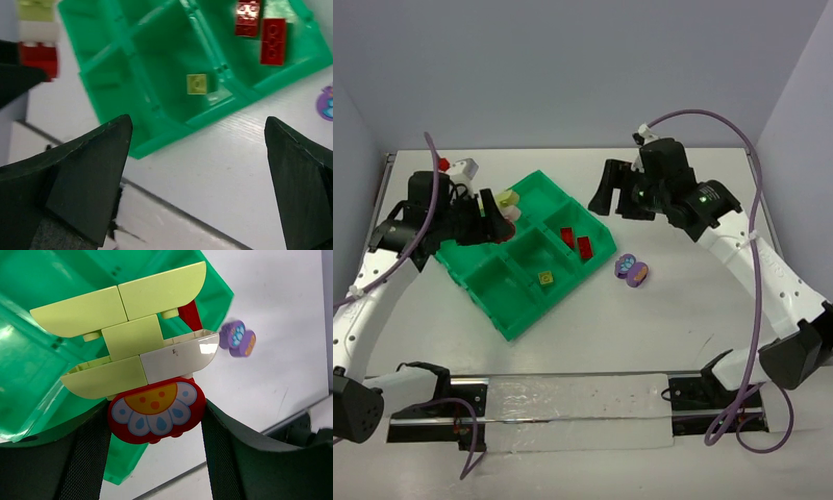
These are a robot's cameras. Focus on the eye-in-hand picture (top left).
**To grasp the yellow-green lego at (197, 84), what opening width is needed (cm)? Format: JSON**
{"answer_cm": 3.3}

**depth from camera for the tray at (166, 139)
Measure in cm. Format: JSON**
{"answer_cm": 45.4}

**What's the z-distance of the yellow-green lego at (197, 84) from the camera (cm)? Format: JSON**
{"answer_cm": 43.8}

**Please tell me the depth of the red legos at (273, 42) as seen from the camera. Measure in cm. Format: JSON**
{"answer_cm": 38.2}

